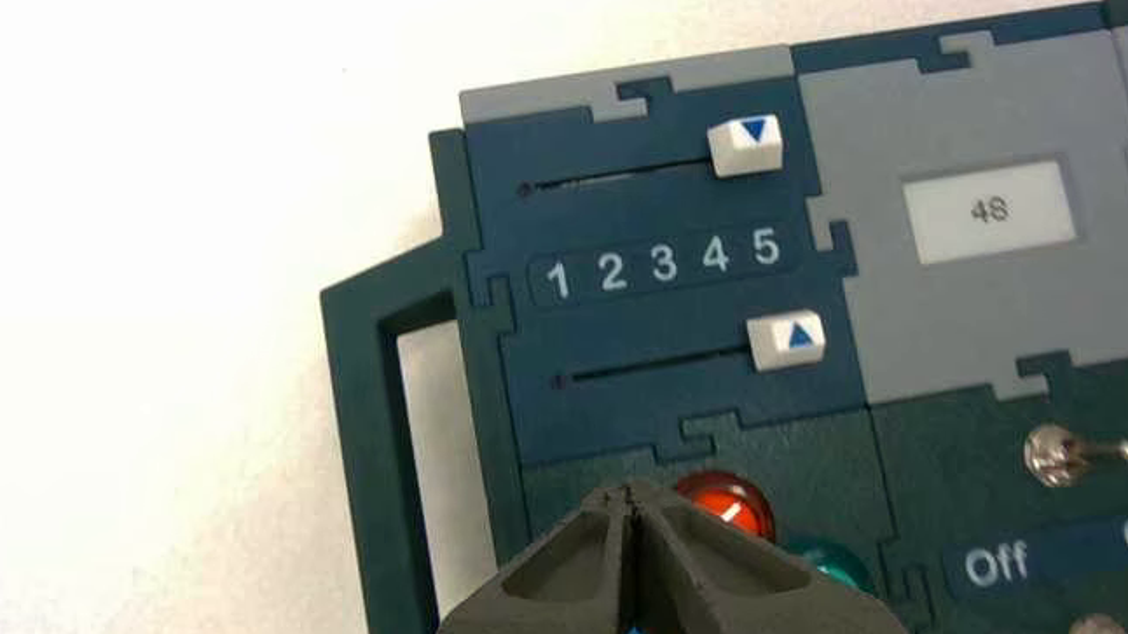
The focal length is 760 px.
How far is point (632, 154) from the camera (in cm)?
21.8
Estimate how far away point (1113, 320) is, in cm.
21.9
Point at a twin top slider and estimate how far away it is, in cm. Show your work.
Pixel: (744, 142)
Edge pixels: (711, 152), (783, 140)
Apparent size = √((783 - 711)² + (152 - 140)²) = 73 px
Actual size ≈ 2.0 cm
Depth = focal length · actual size / apparent size = 760 · 2.0 / 73 = 20.8 cm
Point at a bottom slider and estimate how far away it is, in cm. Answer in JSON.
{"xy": [788, 339], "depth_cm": 20.6}
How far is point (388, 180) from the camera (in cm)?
30.4
